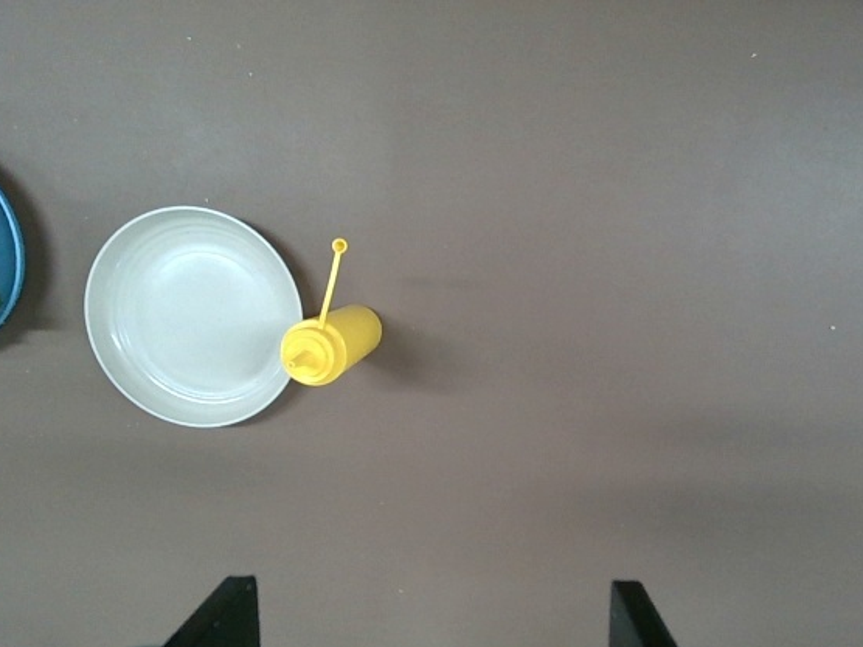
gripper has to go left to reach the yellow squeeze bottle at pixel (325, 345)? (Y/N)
Y
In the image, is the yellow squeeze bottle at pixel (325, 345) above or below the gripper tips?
above
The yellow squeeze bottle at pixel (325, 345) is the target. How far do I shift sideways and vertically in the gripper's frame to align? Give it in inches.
3.6 in to the left, 2.0 in up
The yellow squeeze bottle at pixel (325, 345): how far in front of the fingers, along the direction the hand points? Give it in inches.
9.9 in
